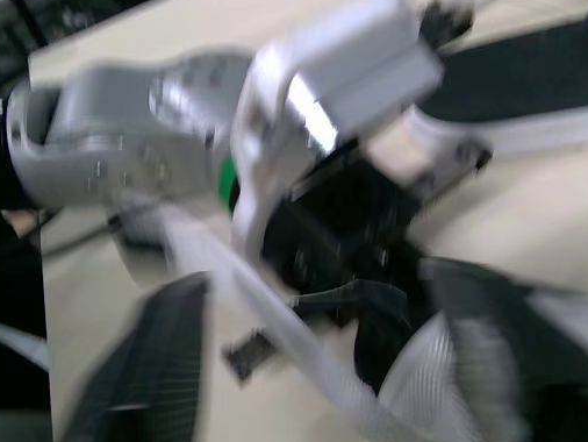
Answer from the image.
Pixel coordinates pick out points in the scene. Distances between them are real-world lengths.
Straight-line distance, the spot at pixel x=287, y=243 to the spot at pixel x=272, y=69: 2.6 inches.
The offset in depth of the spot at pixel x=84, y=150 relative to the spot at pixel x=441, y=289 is 3.4 inches.
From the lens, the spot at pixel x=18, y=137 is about 7.3 inches away.
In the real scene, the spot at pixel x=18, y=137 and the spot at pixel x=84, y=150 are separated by 1.1 inches, point to point.
